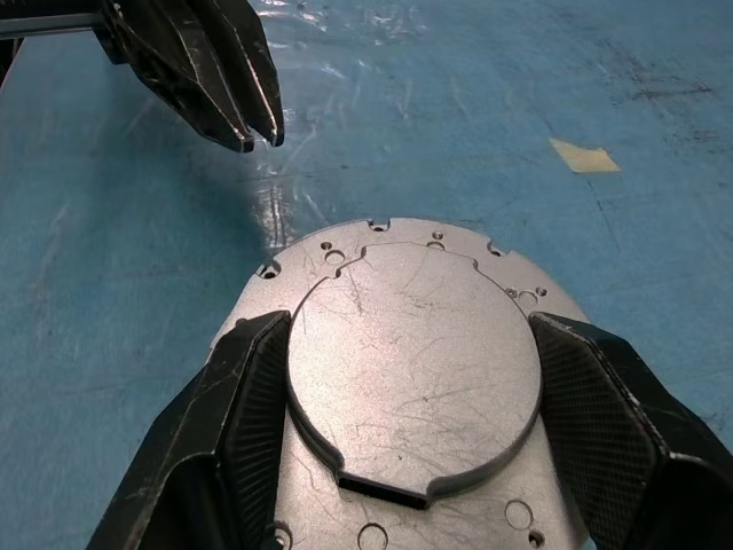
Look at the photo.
What's the z-distance of pixel (160, 311) from the camera? 15.9cm
What's the spatial distance between pixel (305, 69) and pixel (160, 311)? 16.8cm
Estimate the camera's range to pixel (262, 170). 20.1cm
Given 49cm, is pixel (706, 97) nearer the camera than that? yes
Give the depth of pixel (701, 314) relative to the camera. 16.5cm
